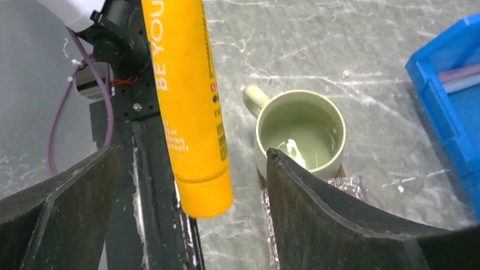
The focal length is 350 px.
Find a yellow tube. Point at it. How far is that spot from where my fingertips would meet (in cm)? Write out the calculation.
Where the fingertips would meet: at (189, 155), depth ≈ 14.9 cm
Yellow tube: at (172, 6), depth ≈ 14.9 cm
Forward = object depth - fingertip depth = 14.9 - 14.9 = 0.0 cm
Right of the fingertips ≈ -0.7 cm
Down from the fingertips ≈ -6.3 cm
Distance = sqrt(forward^2 + right^2 + down^2) = sqrt(0.0^2 + (-0.7)^2 + (-6.3)^2) = 6.3 cm
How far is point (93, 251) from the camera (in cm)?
11.8
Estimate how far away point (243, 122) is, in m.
0.500
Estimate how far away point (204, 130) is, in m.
0.166
